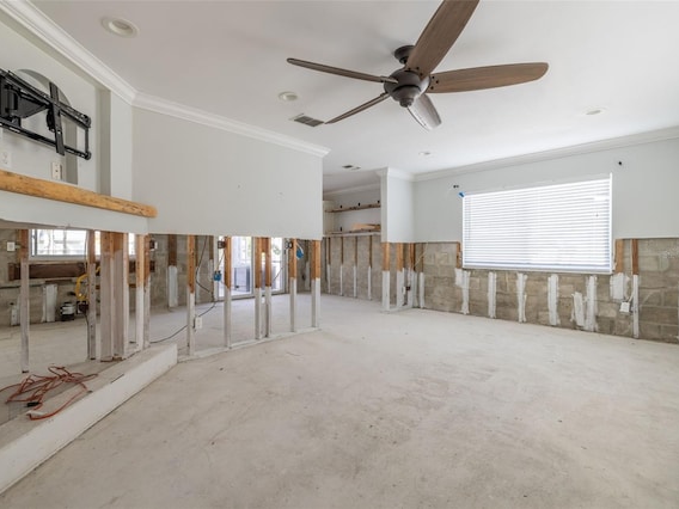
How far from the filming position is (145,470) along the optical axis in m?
1.59

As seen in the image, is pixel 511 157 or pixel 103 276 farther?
pixel 511 157

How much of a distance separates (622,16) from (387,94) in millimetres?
1493

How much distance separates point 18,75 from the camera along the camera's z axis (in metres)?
1.94

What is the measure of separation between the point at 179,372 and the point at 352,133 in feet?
10.9

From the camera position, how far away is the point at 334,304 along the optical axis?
7.01 meters

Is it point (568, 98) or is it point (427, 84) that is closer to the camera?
point (427, 84)

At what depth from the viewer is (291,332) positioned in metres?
4.28

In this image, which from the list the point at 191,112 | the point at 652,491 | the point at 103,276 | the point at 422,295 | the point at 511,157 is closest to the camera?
the point at 652,491

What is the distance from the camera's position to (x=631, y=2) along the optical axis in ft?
6.53

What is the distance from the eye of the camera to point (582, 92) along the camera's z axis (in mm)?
3112

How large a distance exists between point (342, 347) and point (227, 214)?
2.09 metres

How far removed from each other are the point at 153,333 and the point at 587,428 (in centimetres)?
462

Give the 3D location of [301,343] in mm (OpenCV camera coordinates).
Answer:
(-484, 1116, 3904)

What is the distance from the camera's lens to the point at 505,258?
18.1ft

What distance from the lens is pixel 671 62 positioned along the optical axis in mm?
2656

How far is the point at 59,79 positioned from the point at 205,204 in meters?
1.52

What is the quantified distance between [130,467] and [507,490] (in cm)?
192

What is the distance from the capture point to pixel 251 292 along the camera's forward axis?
26.0ft

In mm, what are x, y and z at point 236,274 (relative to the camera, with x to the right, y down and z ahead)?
(-2832, 538, 8368)

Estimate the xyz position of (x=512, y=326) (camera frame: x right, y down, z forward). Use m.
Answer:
(2.65, 1.12, 5.01)

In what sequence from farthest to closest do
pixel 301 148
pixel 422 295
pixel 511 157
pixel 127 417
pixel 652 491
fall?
pixel 422 295
pixel 511 157
pixel 301 148
pixel 127 417
pixel 652 491

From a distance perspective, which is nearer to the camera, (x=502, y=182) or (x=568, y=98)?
(x=568, y=98)
